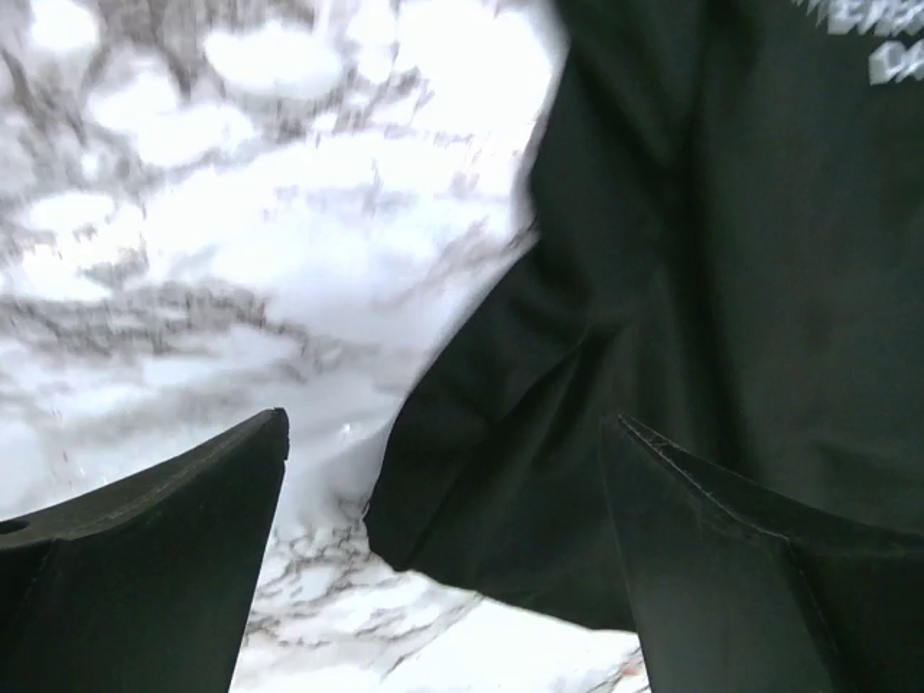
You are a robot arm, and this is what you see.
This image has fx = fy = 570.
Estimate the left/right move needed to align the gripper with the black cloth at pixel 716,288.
right by 106 millimeters
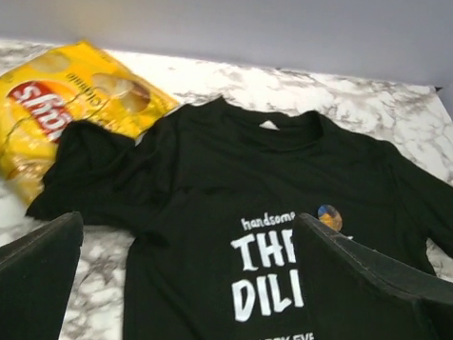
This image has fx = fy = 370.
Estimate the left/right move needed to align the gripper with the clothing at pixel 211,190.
right by 19 millimeters
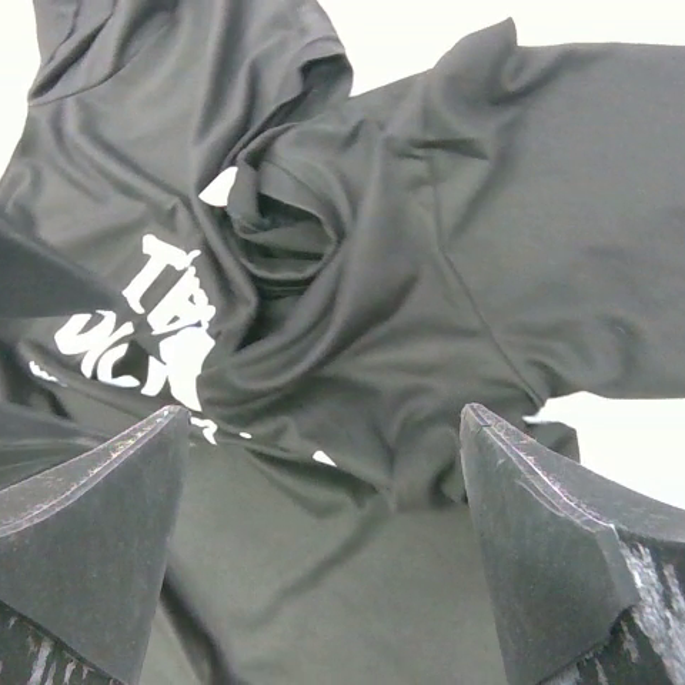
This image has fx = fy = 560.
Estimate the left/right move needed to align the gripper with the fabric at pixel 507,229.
right by 81 millimeters
